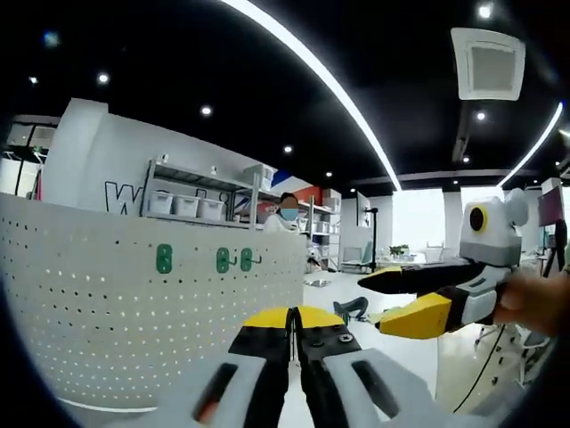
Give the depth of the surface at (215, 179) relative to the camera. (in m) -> I'd say 2.300 meters.
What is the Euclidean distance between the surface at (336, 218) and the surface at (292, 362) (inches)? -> About 192.0 inches, straight-line.
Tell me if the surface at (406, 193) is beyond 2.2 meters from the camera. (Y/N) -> Y
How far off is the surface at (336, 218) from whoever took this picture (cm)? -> That's 510.8 centimeters.
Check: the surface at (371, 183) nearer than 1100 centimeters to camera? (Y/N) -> Y
